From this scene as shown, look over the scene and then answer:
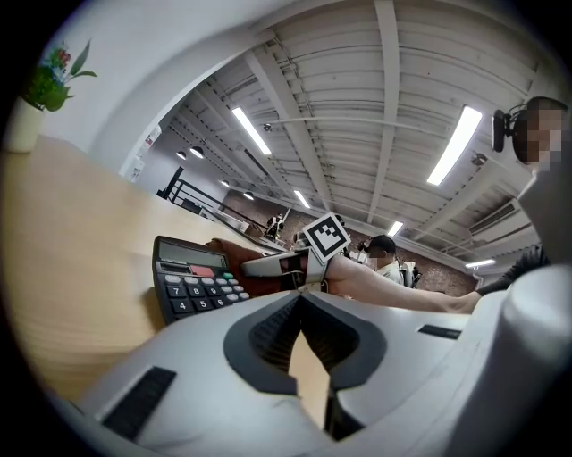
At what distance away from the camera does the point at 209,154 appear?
4637 mm

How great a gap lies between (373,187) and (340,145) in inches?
57.21

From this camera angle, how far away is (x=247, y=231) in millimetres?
1270

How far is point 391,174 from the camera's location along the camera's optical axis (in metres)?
2.438

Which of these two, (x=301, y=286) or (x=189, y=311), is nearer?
(x=189, y=311)

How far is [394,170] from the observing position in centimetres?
227.1

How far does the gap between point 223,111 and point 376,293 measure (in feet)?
13.731

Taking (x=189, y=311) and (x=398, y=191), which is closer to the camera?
(x=189, y=311)

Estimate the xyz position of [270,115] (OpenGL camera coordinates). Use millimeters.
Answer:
(-583, 2326, -2391)

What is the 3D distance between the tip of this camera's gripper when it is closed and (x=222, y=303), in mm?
95

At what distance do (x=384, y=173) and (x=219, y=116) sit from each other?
13.144 ft

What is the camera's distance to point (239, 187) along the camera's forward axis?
18.527ft

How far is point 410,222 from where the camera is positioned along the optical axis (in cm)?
352.9

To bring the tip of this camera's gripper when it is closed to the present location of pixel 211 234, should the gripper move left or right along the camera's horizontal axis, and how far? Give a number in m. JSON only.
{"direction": "left", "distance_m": 0.356}

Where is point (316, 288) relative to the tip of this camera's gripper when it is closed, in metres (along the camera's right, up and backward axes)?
(0.024, -0.054, -0.099)

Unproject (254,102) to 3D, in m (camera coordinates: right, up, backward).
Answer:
(-0.897, 2.531, -2.147)

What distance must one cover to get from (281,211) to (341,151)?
3444mm

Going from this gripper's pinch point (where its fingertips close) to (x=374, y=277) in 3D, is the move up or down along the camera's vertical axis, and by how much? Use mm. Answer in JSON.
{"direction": "down", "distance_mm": 42}

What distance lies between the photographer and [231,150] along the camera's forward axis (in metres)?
4.408

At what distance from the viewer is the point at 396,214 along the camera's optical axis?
3.653m

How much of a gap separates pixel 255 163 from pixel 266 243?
388.1 centimetres

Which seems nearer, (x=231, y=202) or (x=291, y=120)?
(x=291, y=120)

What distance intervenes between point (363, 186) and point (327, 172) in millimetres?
1054

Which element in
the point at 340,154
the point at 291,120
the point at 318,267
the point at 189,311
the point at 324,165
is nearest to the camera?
the point at 189,311

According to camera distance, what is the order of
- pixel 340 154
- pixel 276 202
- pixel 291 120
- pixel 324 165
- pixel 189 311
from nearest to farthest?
pixel 189 311
pixel 291 120
pixel 340 154
pixel 324 165
pixel 276 202

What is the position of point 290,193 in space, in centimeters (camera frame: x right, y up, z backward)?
(-29.8, 123.4, -528.2)

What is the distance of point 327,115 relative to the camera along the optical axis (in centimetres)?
191.1
